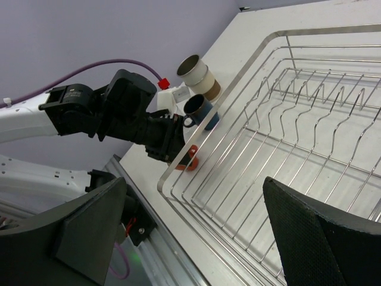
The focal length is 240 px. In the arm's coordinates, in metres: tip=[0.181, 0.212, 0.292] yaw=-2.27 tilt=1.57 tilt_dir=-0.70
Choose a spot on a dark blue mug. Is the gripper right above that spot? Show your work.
Dark blue mug: pixel (199, 109)
Where the gripper would land: (312, 264)
Offset right in the image ≈ -0.133 m
Offset up in the image ≈ 0.335 m
Image right, in the arm's axes = (cos(yaw), sin(yaw)) = (cos(-2.27), sin(-2.27)) = (-0.644, -0.765)
Image up, in the arm's axes = (-sin(yaw), cos(yaw)) = (0.765, -0.644)
Move = offset right * image right + offset up * image up = -0.133 * (-0.644, -0.765) + 0.335 * (0.765, -0.644) = (0.342, -0.114) m
Target = tip + move = (0.181, 0.212) + (0.342, -0.114) = (0.523, 0.098) m
Length of the move = sqrt(0.342^2 + (-0.114)^2) = 0.360 m
Lined up (within 0.02 m)? 0.360 >= 0.02, so no
